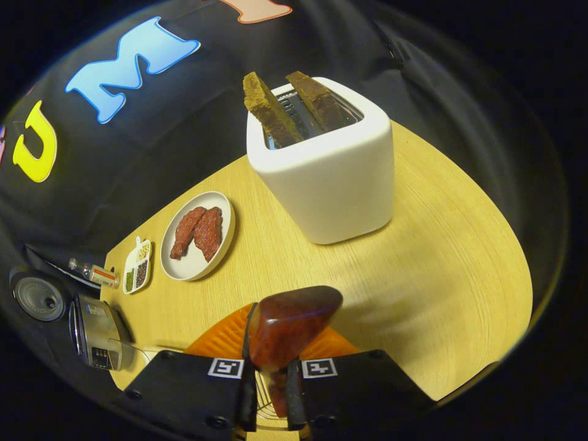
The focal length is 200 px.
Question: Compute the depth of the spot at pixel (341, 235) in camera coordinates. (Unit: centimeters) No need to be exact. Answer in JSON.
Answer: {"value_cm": 22}

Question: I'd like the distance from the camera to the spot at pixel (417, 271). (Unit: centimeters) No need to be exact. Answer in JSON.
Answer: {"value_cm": 18}

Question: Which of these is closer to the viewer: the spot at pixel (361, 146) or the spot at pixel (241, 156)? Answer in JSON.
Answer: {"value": "spot at pixel (361, 146)"}

